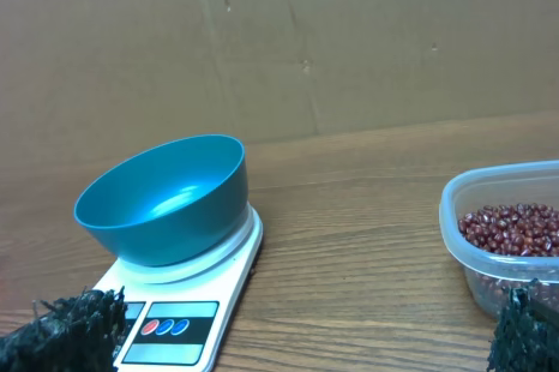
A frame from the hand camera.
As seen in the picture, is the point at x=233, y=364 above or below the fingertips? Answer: Below
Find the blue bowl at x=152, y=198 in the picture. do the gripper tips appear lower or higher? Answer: Lower
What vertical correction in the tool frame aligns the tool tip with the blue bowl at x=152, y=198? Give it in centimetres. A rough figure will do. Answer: 14 cm down
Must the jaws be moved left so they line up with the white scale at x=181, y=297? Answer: Yes
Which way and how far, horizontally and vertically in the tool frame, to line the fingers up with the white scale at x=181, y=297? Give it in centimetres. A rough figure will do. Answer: 12 cm left, then 17 cm down
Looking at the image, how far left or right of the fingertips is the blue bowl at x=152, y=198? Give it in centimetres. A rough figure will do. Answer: 18 cm left
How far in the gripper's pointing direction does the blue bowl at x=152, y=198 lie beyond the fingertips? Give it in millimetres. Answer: 314 mm
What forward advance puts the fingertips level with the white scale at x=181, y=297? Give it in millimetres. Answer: 189 mm
